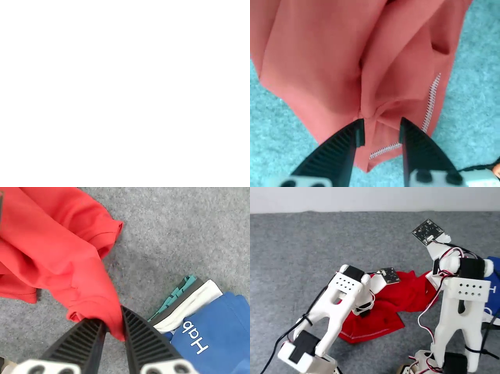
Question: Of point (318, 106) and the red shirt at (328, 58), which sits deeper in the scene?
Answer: point (318, 106)

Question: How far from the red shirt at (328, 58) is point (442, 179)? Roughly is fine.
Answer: 118 mm

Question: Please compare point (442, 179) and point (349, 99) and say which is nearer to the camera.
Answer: point (442, 179)

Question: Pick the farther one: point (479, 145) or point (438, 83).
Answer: point (479, 145)

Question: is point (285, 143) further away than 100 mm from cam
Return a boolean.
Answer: true

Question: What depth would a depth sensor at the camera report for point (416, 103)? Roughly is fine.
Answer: 167 mm

